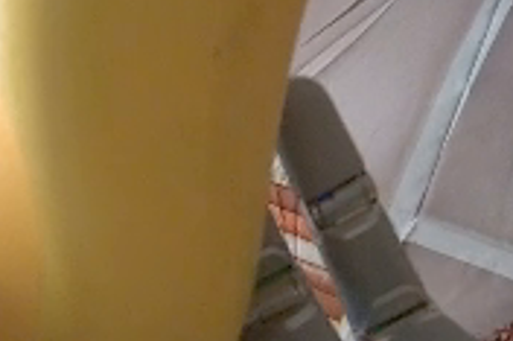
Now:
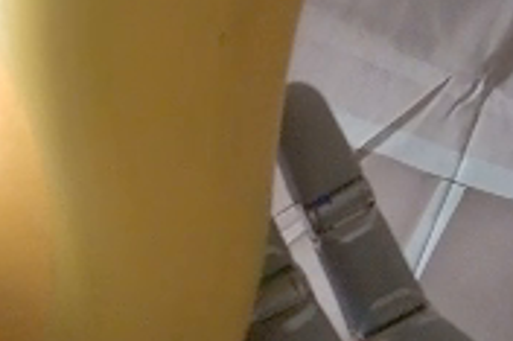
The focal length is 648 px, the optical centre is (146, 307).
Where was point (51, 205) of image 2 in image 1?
moved
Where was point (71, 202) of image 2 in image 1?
moved
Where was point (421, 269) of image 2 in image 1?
[476, 71]
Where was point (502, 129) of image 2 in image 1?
out of view
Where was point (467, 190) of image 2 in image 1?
out of view
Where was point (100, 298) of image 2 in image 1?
moved
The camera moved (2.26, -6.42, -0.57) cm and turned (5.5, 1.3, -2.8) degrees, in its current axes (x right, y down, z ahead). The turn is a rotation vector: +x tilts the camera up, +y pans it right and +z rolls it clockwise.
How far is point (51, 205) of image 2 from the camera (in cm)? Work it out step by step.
Match in image 1: it moved, so can't triangulate
Depth ~ 7.7 cm
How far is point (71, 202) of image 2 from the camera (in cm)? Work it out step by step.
Match in image 1: it moved, so can't triangulate
Depth ~ 7.6 cm
